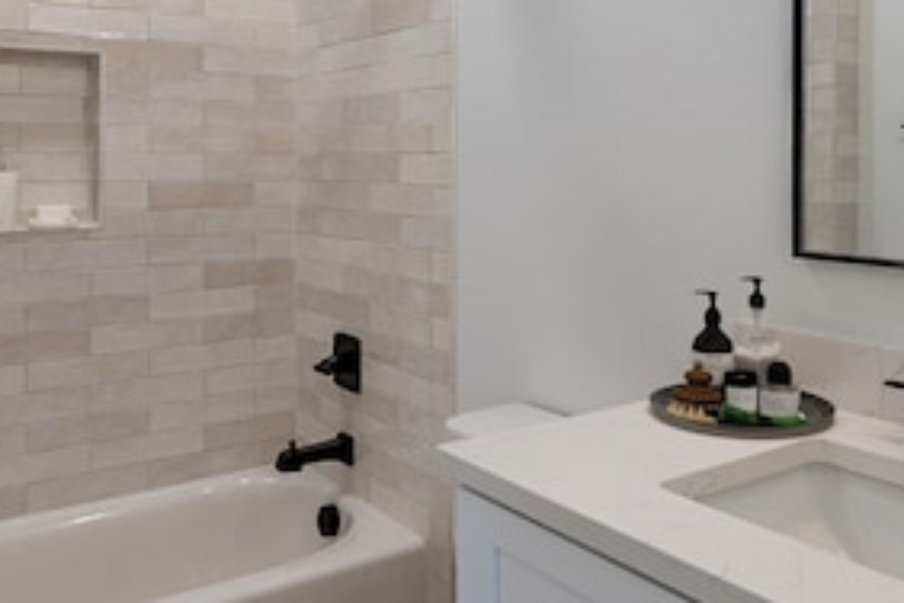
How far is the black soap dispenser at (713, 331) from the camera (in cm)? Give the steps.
Endpoints: (713, 289), (713, 380)
Physical size ≈ 12.8 cm
Size in the image = 380 - 289 = 91 px
Focal length ≈ 940 px
Depth = focal length · physical size / size in the image = 940 · 12.8 / 91 = 132.2 cm
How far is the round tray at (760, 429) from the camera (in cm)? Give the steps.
Endpoints: (648, 411), (835, 418)
Physical size ≈ 24.3 cm
Size in the image = √((835 - 648)² + (418 - 411)²) = 187 px
Depth = focal length · physical size / size in the image = 940 · 24.3 / 187 = 122.1 cm
